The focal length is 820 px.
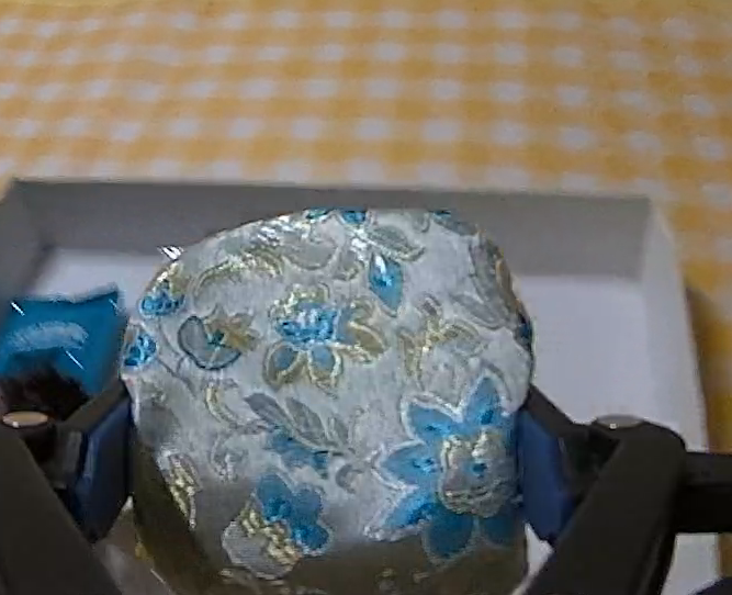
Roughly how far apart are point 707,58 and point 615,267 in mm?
216

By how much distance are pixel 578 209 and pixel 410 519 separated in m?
0.266

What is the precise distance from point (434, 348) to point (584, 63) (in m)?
0.427

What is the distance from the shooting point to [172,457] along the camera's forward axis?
113 mm

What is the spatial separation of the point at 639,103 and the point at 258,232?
0.397 meters

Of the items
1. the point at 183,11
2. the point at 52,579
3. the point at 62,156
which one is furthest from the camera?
the point at 183,11

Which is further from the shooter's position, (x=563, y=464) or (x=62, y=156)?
(x=62, y=156)

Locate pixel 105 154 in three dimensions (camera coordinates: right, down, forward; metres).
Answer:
(-0.162, -0.087, 0.484)

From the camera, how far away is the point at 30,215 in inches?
15.76

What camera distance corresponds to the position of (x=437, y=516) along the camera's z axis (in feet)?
0.364

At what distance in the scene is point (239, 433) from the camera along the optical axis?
11.4 cm

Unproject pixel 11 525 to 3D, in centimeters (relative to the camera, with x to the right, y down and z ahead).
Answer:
(-3.3, 2.3, 7.1)

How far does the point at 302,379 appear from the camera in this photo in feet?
0.388

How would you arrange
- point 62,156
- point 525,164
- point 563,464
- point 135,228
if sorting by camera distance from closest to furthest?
point 563,464
point 135,228
point 525,164
point 62,156

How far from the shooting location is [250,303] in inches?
4.91

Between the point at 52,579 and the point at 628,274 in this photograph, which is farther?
the point at 628,274

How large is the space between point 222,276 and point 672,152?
0.379 meters

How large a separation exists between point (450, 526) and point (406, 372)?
23mm

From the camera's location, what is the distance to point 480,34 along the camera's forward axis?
0.524m

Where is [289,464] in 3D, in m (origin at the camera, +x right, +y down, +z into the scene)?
(-0.011, 0.024, 0.112)

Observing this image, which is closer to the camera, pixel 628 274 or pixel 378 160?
pixel 628 274

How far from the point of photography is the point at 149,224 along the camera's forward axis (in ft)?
1.304

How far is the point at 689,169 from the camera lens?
430mm
